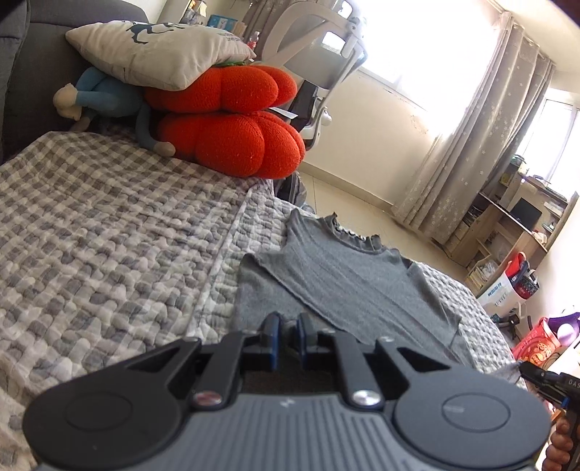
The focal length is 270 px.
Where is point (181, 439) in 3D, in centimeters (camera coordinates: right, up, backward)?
(-2.2, -3.8, -4.3)

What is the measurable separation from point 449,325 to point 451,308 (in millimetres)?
96

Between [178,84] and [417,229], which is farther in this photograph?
[417,229]

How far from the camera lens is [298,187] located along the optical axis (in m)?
0.881

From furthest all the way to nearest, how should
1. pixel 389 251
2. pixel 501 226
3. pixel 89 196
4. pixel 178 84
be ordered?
pixel 501 226
pixel 389 251
pixel 178 84
pixel 89 196

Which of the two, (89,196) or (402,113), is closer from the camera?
(89,196)

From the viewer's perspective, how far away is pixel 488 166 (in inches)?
75.65

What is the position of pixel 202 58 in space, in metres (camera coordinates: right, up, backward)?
(-0.167, 0.392, -0.416)

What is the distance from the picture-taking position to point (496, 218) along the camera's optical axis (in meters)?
2.034

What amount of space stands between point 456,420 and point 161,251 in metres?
0.312

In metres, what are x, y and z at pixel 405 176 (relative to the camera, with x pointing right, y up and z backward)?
(1.118, 0.732, -2.300)

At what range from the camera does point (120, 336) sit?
7.42 inches

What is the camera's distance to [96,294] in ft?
0.683

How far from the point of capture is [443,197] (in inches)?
83.89

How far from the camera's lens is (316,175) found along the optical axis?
234.6cm

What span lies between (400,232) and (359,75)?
1.422m

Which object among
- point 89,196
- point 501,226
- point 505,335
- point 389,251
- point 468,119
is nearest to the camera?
point 89,196

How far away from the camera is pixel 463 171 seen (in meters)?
1.964

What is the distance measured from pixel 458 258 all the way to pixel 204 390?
2843 mm

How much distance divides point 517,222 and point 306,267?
2.171m

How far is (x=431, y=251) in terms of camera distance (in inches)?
87.64

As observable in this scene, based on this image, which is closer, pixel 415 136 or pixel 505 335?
pixel 505 335

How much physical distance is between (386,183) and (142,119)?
2.275 meters
